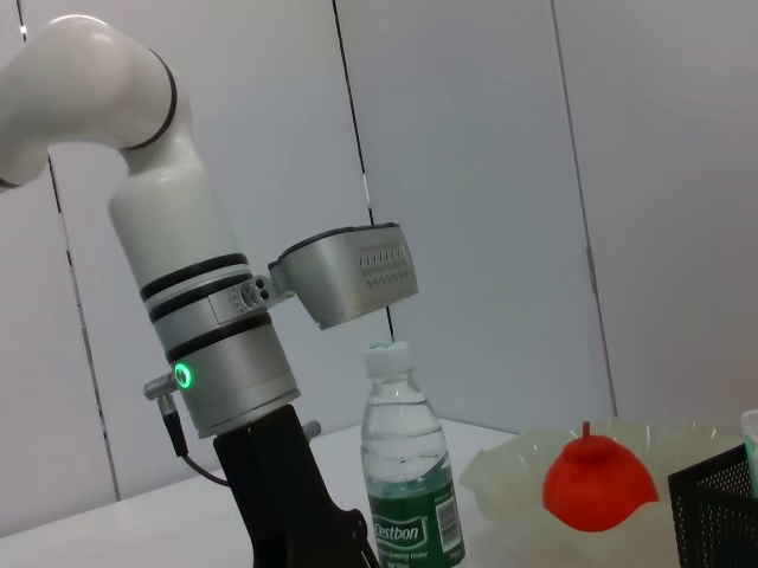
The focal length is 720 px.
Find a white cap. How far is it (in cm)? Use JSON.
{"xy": [387, 360], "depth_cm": 47.9}
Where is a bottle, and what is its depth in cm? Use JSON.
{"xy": [404, 450], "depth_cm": 47.5}
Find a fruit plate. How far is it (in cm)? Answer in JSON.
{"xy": [525, 537], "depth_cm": 50.0}
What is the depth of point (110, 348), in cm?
88.9
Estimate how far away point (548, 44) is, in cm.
69.9
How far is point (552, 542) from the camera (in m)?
0.481
